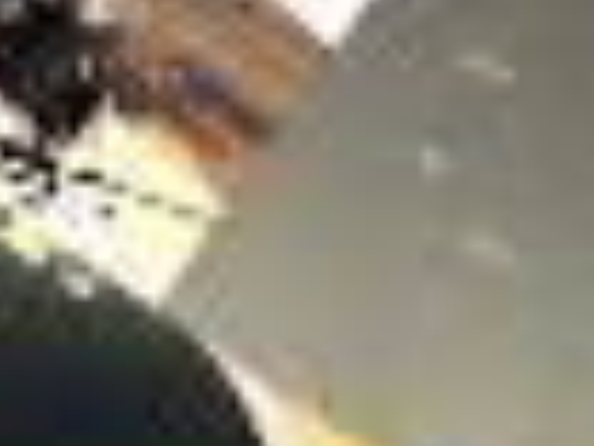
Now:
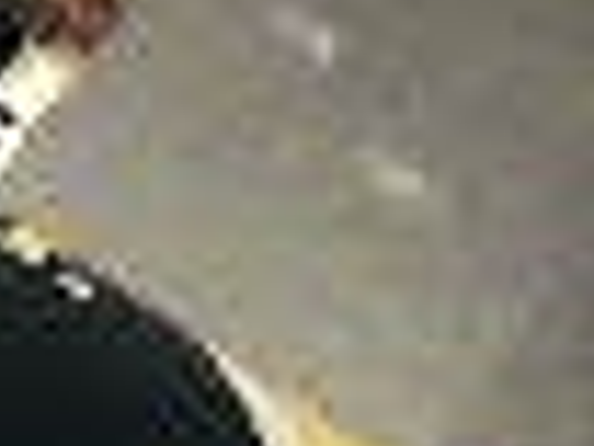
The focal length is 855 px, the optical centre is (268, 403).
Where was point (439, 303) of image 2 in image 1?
[521, 328]
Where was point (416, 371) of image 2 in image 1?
[512, 366]
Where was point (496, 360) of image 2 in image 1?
[555, 356]
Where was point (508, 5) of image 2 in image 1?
[546, 146]
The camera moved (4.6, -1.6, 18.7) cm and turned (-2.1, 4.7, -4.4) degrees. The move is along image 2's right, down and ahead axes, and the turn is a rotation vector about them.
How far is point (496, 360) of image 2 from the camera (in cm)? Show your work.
In image 1: (555, 356)
Lens distortion: too large to triangulate
Depth ≈ 20.7 cm
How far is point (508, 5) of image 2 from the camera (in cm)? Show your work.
In image 1: (546, 146)
Lens distortion: too large to triangulate
Depth ≈ 24.9 cm
